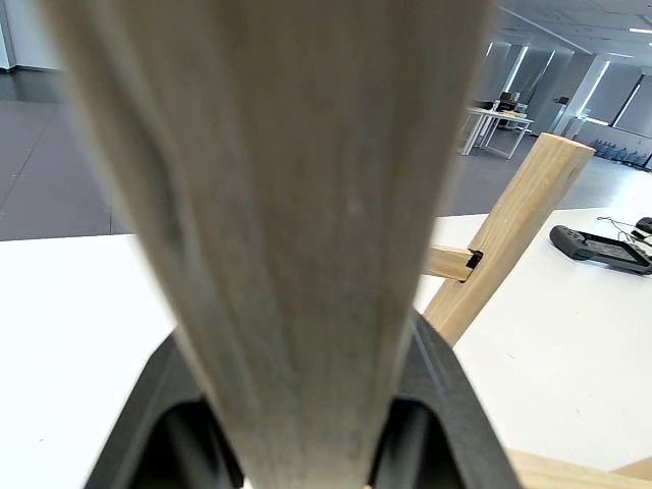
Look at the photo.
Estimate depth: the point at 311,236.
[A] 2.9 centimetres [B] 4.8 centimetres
[B] 4.8 centimetres
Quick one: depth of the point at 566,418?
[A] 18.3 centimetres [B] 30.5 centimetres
[B] 30.5 centimetres
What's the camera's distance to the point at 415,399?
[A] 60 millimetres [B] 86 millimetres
[A] 60 millimetres
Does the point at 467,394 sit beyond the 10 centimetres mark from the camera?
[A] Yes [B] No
[B] No
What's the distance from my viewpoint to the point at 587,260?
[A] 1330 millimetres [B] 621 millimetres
[B] 621 millimetres
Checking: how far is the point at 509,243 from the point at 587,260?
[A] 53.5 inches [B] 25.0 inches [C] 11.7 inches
[B] 25.0 inches
